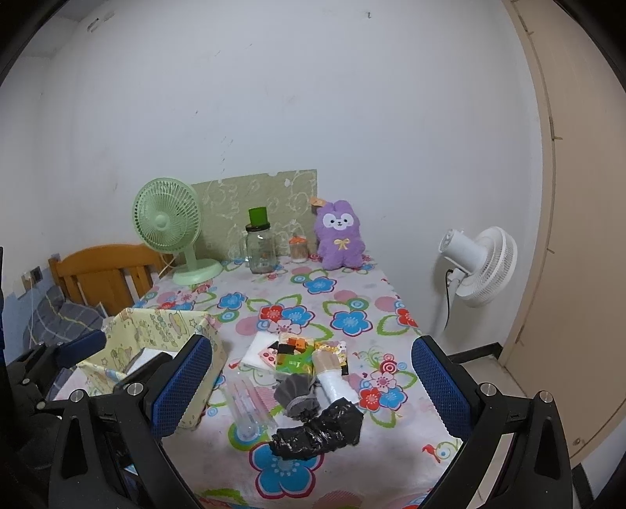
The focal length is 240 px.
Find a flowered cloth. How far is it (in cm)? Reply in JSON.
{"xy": [405, 449], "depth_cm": 20.3}
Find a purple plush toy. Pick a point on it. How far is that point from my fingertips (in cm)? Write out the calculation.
Where the fingertips would meet: at (313, 334), depth ≈ 12.9 cm
Purple plush toy: at (342, 248), depth ≈ 66.5 cm
Ahead = object depth − fingertip depth = 66.5 − 12.9 = 53.6 cm
Right of the fingertips ≈ 8.6 cm
Down from the fingertips ≈ -9.2 cm
Distance = √(ahead² + right² + down²) = √(53.6² + 8.6² + (-9.2)²) = 55.1 cm
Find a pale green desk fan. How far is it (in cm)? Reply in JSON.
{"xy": [166, 207], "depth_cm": 52.2}
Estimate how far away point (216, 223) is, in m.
0.773
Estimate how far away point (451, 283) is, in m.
0.704
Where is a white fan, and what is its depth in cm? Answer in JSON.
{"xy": [485, 260], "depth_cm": 61.5}
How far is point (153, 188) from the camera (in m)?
0.503
